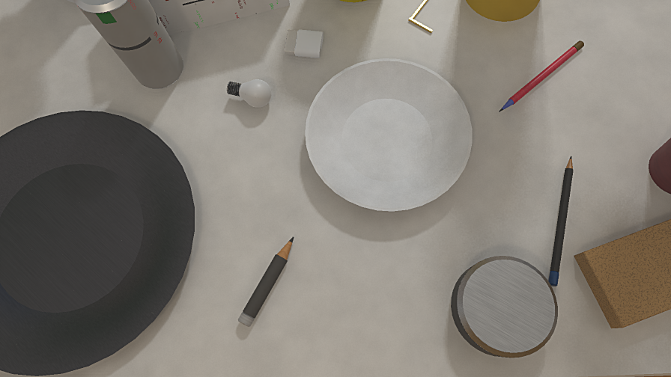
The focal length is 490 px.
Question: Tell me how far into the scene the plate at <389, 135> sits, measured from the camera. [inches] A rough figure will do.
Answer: 19 inches

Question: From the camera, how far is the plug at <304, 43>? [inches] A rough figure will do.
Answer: 21 inches

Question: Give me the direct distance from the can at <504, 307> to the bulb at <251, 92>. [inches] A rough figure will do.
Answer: 12 inches

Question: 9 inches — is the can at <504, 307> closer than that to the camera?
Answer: no

